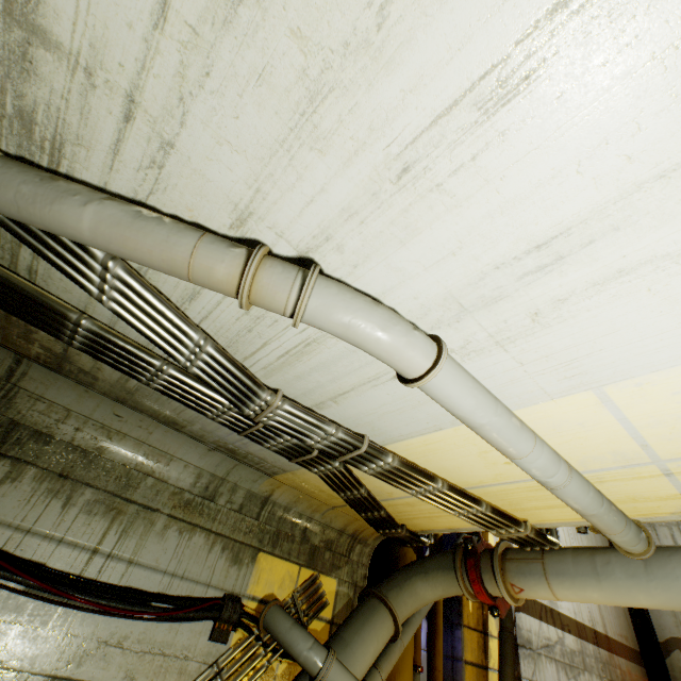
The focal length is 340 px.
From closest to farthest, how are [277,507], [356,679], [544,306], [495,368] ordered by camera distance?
[544,306], [495,368], [356,679], [277,507]

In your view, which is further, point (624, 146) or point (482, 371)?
point (482, 371)

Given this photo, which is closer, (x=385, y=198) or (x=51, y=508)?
(x=385, y=198)

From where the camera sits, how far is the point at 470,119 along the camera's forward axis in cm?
115

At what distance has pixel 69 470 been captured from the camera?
3287mm

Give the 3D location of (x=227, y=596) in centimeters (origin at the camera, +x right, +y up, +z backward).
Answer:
(-123, -277, -369)

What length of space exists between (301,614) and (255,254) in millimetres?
4488

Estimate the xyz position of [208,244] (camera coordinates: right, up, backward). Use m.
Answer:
(-0.59, 0.43, -1.52)

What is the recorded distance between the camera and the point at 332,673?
3312 millimetres

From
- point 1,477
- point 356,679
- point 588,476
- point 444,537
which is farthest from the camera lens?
point 444,537

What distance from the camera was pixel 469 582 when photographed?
412 cm

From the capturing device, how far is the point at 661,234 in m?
1.30

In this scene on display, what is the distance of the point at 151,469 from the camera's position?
373 centimetres

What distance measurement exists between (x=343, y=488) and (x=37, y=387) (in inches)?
125

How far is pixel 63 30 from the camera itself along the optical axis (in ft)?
3.87

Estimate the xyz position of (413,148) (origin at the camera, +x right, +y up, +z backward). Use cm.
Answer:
(27, 70, -124)

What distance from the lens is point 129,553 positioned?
333cm

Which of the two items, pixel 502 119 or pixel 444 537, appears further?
pixel 444 537

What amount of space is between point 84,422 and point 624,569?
545 centimetres

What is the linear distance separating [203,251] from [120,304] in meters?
0.87

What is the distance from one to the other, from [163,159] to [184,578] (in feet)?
13.0

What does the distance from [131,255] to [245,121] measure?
0.77m

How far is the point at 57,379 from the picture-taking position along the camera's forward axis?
128 inches
